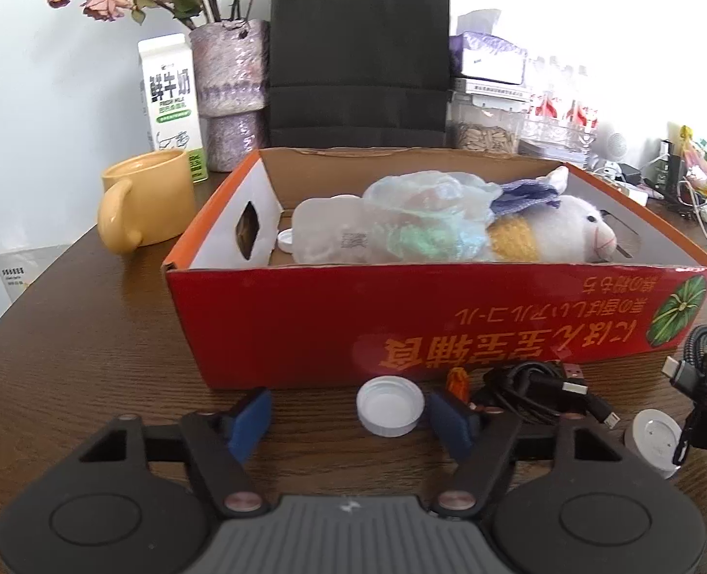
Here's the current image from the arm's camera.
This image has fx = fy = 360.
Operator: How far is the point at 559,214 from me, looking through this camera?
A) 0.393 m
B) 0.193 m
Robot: B
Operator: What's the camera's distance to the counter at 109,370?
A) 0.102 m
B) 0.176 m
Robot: B
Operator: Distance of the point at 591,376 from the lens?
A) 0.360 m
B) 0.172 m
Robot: B
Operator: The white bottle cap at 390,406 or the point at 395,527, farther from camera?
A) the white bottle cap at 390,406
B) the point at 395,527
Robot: A
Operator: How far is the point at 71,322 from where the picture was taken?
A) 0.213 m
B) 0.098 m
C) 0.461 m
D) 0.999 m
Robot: A
